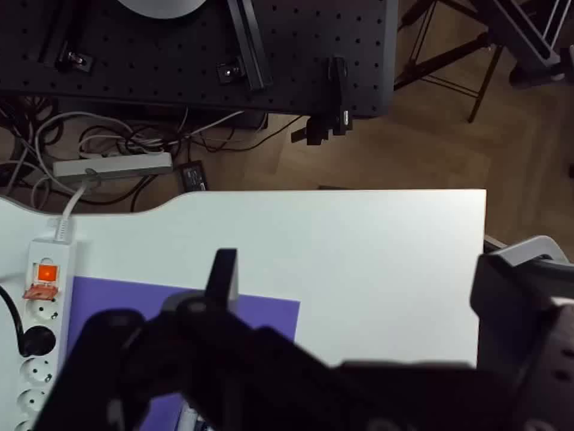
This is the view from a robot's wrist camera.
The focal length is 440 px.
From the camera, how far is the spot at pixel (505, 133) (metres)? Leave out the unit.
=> 1.528
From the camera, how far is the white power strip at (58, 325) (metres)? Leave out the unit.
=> 0.549
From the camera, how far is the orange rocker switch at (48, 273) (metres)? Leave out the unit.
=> 0.541
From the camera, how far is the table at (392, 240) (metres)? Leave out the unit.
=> 0.694
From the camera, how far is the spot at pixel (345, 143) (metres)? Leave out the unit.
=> 1.407
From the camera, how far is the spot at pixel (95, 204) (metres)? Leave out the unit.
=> 1.249
